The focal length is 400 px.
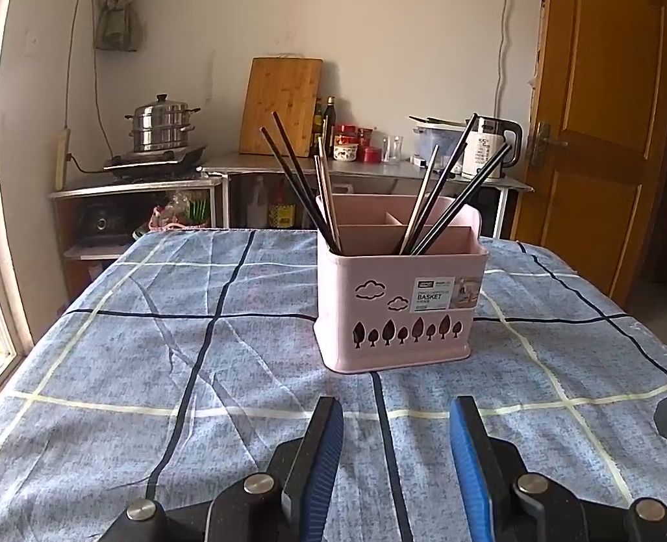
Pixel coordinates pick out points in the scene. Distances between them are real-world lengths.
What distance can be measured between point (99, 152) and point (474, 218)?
177.1cm

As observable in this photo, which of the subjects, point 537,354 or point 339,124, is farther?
point 339,124

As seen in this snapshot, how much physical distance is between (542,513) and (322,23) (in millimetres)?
1855

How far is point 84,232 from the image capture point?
1.44 meters

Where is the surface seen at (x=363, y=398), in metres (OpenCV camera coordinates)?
(0.023, 0.104, 0.316)

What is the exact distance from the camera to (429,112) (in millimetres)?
1667

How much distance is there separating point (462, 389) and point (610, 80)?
1.66 metres

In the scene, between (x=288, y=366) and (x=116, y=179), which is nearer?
(x=288, y=366)

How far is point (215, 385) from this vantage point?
12.70 inches

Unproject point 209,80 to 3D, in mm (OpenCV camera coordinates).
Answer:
(-583, -854, 1596)

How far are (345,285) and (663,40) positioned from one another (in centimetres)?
199.1

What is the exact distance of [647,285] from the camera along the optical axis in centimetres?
241.4

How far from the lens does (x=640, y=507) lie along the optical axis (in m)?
0.05

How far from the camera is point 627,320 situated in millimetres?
435

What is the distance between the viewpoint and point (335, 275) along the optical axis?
1.057 ft

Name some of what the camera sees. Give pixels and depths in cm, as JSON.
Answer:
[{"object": "pink utensil basket", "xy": [401, 304], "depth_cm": 34.1}, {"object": "counter", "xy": [365, 168], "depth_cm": 144.2}, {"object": "table", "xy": [143, 370], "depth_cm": 33.5}]

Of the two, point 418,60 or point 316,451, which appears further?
point 418,60

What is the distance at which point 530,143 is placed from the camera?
1.39 m
